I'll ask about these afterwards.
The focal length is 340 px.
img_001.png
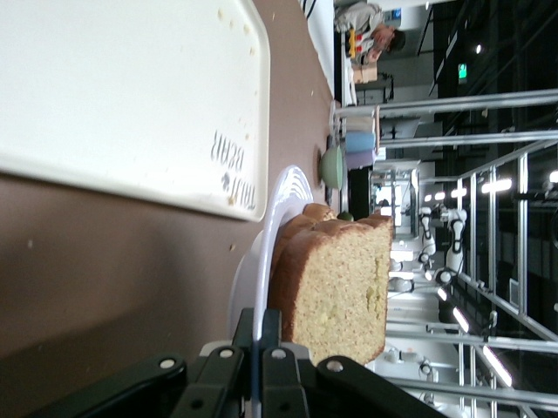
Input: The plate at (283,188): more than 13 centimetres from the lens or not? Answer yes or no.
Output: Yes.
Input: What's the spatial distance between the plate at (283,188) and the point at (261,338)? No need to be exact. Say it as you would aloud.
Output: Ten centimetres.
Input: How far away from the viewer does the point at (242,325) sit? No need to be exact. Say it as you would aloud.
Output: Fourteen centimetres.
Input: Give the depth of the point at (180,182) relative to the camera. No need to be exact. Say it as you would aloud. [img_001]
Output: Twenty-eight centimetres.
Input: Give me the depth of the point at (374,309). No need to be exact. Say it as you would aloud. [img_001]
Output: Twenty-four centimetres.
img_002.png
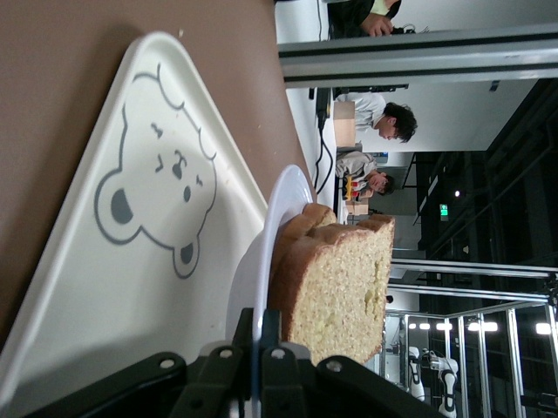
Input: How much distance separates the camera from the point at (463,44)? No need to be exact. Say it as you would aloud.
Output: Thirty-five centimetres.
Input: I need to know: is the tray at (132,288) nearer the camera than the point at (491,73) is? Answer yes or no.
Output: Yes.
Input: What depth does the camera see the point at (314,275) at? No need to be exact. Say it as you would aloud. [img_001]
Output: Eighteen centimetres.
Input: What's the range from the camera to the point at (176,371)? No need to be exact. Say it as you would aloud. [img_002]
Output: Eleven centimetres.
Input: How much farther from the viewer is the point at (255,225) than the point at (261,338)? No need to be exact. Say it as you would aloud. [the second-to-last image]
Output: Thirty-two centimetres.
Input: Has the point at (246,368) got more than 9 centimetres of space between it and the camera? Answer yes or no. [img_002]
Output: Yes.
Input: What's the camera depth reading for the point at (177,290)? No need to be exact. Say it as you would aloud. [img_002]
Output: Twenty-one centimetres.
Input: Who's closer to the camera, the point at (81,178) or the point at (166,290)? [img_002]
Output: The point at (81,178).
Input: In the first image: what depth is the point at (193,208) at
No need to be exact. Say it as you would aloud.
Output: Thirty centimetres.
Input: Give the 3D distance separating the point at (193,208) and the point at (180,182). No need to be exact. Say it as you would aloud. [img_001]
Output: Three centimetres.
